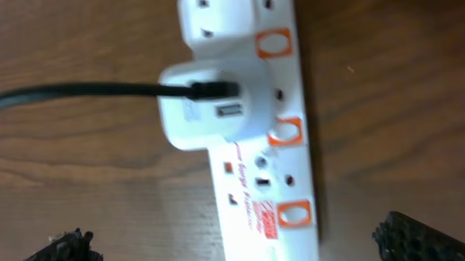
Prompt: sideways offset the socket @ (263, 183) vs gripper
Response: right by 2.6 centimetres

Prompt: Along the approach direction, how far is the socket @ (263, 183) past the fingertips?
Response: 9.1 centimetres

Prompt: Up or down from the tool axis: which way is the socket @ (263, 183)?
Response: down

